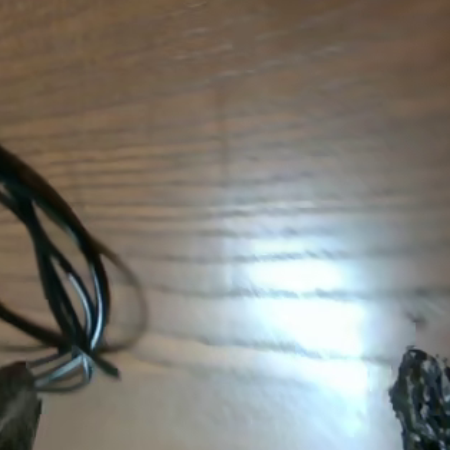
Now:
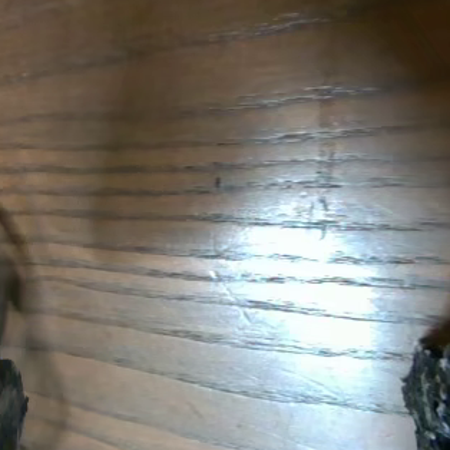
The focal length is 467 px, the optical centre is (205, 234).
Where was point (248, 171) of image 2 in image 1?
[189, 155]
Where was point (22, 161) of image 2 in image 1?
[72, 156]
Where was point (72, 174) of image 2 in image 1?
[100, 162]
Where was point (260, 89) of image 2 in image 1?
[191, 114]
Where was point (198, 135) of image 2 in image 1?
[164, 138]
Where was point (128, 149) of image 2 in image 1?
[129, 147]
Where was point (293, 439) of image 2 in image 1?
[230, 325]
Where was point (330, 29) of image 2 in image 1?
[219, 86]
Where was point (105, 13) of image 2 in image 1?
[118, 80]
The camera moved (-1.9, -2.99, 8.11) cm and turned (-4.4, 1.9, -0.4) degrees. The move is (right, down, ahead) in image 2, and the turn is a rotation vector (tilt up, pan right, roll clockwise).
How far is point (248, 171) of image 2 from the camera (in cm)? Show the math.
Same point in image 1: (189, 155)
Lens distortion: small
Without the rotation = (189, 155) rotated by (4.4, -1.9, 0.4) degrees = (174, 117)
Parallax in x = 174 - 248 = -74 px
Pixels from centre = 174 - 205 = -31 px
Depth = (focal length · move right - pixels from centre · move ahead) / parallax = (467 · (-1.9) - (-31) · 8.11) / (-74) = (-887.3 - (-251.41)) / (-74) = -635.89 / (-74) = 8.6 cm
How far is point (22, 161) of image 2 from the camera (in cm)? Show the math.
Same point in image 1: (72, 156)
Lens distortion: small
Without the rotation = (72, 156) rotated by (4.4, -1.9, 0.4) degrees = (53, 117)
Parallax in y = 117 - 161 = -44 px
Pixels from centre = 117 - 234 = -117 px
Depth = (focal length · move down - pixels from centre · move ahead) / parallax = (467 · (-2.99) - (-117) · 8.11) / (-44) = (-1396.33 - (-948.87)) / (-44) = -447.46 / (-44) = 10.2 cm
